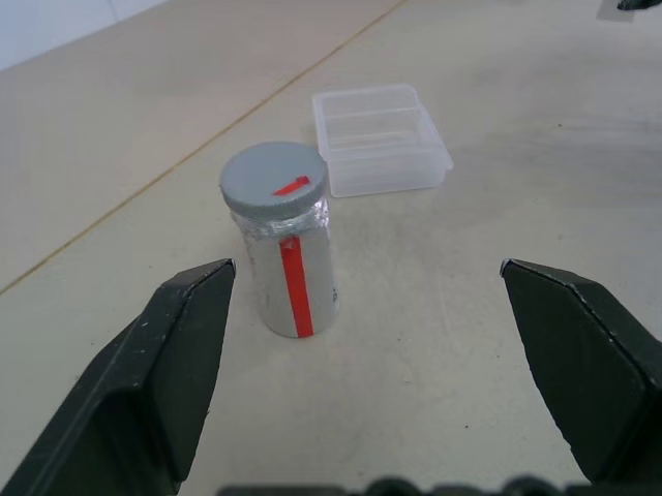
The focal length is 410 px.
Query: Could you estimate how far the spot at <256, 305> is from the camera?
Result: 269 millimeters.
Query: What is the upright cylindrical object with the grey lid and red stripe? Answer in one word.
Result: Jar
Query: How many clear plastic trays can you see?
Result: There is one clear plastic tray.
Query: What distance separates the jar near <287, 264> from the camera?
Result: 206 millimeters.
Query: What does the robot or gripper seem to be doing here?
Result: It seems to be reaching with open jaws towards the things on the table, perhaps to pick up the one with the red stripe.
